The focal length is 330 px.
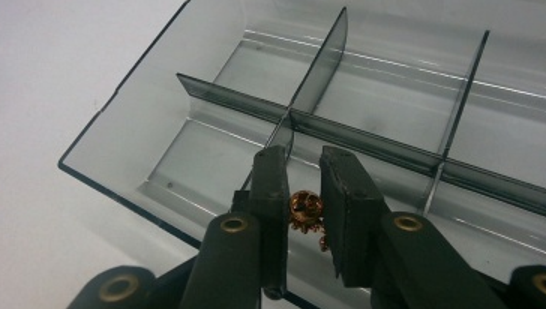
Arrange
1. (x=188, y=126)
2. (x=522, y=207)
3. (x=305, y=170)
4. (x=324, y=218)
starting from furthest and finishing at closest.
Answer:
(x=188, y=126) > (x=305, y=170) > (x=522, y=207) > (x=324, y=218)

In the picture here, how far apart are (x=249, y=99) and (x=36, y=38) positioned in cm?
20.5

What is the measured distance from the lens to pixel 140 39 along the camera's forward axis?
8.38 inches

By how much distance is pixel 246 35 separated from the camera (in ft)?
0.61

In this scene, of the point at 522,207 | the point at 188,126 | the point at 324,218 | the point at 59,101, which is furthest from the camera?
the point at 59,101

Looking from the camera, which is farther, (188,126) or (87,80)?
(87,80)

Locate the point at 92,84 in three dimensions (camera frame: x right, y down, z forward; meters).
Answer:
(-0.113, -0.044, 0.203)

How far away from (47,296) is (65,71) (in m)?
0.14

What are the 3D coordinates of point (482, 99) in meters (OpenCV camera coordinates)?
(0.089, -0.023, 0.137)

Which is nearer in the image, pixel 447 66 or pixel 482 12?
pixel 482 12

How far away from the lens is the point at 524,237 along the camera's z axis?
4.35 inches

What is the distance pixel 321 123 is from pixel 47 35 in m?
0.23

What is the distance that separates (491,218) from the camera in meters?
0.11

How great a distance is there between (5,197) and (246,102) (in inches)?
5.73

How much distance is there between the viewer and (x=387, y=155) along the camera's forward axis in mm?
124

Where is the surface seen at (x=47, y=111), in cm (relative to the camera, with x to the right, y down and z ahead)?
(-14.0, -2.6, 20.1)

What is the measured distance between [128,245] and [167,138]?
5.3cm

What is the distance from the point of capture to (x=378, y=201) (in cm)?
7.2

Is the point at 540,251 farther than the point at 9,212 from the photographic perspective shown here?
No

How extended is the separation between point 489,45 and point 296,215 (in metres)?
0.11

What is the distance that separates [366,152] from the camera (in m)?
0.13

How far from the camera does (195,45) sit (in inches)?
6.17

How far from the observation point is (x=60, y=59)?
22.2cm
